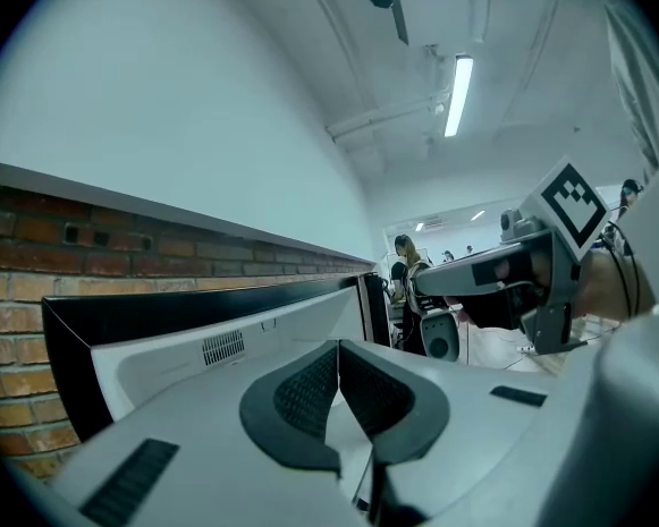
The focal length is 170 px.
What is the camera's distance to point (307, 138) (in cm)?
102.3

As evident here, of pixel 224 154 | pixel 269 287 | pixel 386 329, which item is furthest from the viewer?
pixel 224 154

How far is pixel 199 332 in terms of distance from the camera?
0.08 m

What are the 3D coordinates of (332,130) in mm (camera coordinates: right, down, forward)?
(24, -1413, 1549)

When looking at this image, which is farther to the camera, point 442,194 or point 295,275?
point 442,194

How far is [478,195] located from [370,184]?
2.09 meters

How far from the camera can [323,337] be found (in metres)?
0.38

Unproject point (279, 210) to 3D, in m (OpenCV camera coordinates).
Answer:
(-0.198, -0.210, 0.648)

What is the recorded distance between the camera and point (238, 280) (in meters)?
0.57

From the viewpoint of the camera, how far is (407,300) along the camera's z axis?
140.0 centimetres

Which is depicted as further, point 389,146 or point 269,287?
point 389,146

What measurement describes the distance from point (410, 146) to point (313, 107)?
76.99 inches

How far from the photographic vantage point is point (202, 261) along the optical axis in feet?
1.49

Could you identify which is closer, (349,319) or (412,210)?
(349,319)

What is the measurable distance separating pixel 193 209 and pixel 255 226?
8.04 inches

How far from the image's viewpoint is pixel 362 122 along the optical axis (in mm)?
1488

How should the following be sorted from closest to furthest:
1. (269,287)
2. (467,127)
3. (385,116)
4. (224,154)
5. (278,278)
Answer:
(269,287) < (224,154) < (278,278) < (385,116) < (467,127)

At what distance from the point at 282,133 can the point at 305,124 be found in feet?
1.48

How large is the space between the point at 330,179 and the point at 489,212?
16.586 feet

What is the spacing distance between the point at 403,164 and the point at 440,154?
788mm

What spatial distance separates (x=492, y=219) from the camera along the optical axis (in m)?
3.58

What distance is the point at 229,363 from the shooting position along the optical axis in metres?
0.27

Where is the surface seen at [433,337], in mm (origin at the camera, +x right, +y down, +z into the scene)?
(901, 649, 1282)
